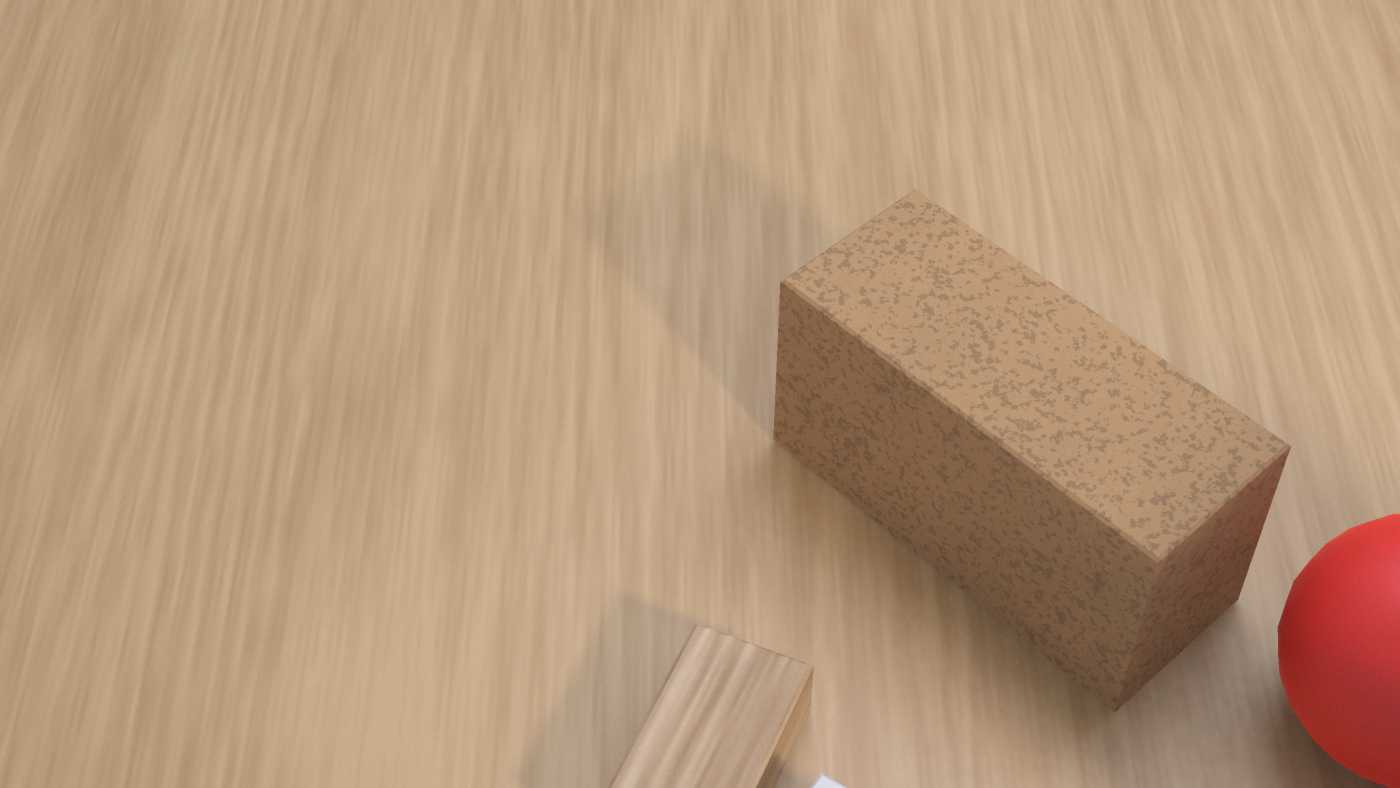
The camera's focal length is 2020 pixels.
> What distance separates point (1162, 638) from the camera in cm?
Close to 46.2 centimeters.
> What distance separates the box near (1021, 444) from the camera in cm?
Close to 44.6 centimeters.
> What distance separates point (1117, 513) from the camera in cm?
Close to 43.3 centimeters.
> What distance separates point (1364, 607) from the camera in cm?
Close to 42.7 centimeters.
